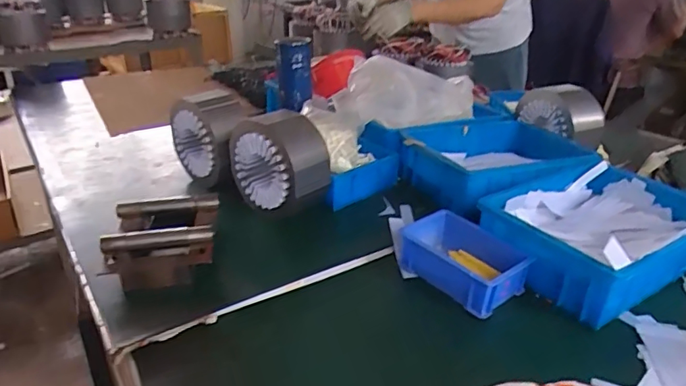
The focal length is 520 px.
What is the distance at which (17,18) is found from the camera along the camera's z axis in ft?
5.057

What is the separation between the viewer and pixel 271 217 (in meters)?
0.757

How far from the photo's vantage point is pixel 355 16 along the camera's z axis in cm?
157.7

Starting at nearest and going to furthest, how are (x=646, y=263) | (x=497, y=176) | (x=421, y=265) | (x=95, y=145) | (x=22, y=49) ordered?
(x=646, y=263), (x=421, y=265), (x=497, y=176), (x=95, y=145), (x=22, y=49)

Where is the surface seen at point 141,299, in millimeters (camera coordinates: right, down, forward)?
(-241, 127, 620)

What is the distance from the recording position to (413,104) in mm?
931

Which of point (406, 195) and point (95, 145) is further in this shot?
point (95, 145)

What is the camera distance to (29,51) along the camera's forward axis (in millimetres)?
1610

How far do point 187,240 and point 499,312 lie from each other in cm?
39.9

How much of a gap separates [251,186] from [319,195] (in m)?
0.106

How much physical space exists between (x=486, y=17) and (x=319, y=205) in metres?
1.085

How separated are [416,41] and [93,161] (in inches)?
35.73

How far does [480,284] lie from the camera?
58.1 cm

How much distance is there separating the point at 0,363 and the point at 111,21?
1283 mm

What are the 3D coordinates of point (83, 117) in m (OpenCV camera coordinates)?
(-0.625, -0.182, 1.252)

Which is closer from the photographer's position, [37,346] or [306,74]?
[306,74]

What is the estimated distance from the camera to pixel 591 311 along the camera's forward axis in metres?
0.582

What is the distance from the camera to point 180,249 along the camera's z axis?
659 millimetres

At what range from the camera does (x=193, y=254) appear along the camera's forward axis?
0.646 m

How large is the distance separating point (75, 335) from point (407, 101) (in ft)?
4.604

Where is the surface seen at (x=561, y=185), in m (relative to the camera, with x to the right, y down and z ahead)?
(0.330, -0.011, 0.785)

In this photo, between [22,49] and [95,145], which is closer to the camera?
[95,145]

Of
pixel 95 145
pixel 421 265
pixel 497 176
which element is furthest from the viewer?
pixel 95 145
